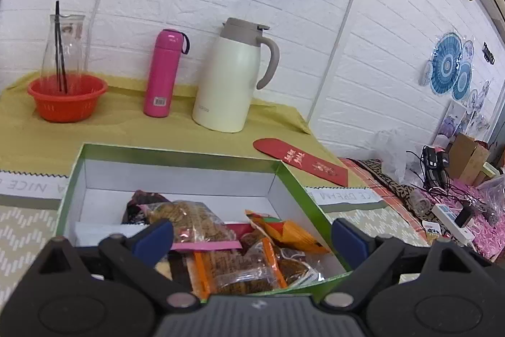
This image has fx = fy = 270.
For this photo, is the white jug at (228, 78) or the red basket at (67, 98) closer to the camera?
Comparing how far the white jug at (228, 78) and the red basket at (67, 98) are from the camera, the nearer is the red basket.

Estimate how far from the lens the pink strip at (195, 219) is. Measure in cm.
The distance between the lens and the pink strip at (195, 219) is 24.5 cm.

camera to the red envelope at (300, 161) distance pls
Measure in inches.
In this image, the depth of the red envelope at (300, 161) is roughly 23.4 in.

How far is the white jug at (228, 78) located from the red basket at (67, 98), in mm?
The direct distance between the white jug at (228, 78) and the red basket at (67, 98) works out to 338 mm.

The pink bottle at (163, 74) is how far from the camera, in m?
In this image, the depth of the pink bottle at (163, 74) is roughly 0.541 m.

